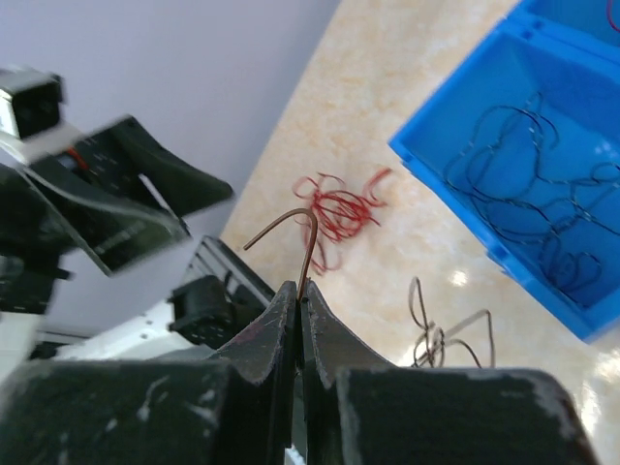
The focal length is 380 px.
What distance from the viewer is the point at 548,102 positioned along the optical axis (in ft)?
1.280

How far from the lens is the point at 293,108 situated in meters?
0.761

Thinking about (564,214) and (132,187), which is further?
(564,214)

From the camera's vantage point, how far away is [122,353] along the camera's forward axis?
0.503 metres

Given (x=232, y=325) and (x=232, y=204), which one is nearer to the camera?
(x=232, y=325)

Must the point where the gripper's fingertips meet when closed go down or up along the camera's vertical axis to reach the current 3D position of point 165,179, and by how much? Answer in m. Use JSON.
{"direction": "up", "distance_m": 0.069}

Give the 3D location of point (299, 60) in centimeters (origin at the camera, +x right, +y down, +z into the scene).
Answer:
(-2.2, -37.9, 81.7)

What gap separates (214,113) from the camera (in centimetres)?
75.9

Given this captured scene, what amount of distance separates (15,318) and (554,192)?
1.837 ft

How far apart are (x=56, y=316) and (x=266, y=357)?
2.725 ft

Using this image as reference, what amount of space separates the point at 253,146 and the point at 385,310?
20.18 inches

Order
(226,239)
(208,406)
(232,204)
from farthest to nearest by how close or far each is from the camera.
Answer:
(232,204) → (226,239) → (208,406)

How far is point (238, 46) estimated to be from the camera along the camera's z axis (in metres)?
0.737

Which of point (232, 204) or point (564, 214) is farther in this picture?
point (232, 204)

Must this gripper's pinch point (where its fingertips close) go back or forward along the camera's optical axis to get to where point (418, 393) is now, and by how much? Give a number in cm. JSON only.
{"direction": "back", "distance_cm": 11.7}

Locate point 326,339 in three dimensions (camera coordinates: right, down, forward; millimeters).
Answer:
(4, 24, 88)

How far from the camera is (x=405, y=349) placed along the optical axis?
16.98 inches

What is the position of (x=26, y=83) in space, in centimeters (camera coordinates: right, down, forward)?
(-20.3, -10.9, 26.8)

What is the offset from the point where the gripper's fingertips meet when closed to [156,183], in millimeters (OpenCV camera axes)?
(-133, -67, 188)

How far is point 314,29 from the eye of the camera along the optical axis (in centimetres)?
80.9

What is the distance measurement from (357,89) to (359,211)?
0.750 feet

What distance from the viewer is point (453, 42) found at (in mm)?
522

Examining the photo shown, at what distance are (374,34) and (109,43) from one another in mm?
444

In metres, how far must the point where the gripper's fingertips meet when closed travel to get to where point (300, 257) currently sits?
0.457

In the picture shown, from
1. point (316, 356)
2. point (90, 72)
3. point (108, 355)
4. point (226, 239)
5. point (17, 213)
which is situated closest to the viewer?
point (316, 356)

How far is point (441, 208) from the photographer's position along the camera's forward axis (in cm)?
45.5

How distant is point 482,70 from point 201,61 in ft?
1.758
